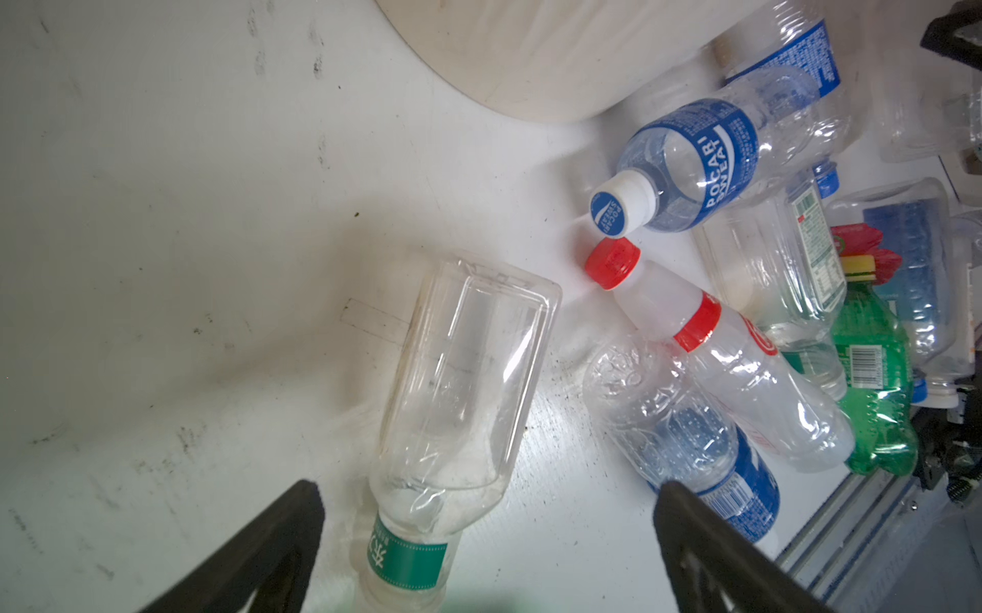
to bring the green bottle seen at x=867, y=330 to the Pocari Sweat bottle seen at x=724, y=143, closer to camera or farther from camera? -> closer
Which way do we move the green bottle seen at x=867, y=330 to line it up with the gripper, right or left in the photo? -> left
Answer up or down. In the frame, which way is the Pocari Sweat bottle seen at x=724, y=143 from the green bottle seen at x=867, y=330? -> up
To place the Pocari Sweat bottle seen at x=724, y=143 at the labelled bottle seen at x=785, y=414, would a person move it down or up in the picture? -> down
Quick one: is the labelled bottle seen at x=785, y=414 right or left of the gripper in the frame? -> right
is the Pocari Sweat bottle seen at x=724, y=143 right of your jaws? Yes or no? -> yes
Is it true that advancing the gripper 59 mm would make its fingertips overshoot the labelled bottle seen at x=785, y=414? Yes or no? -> no
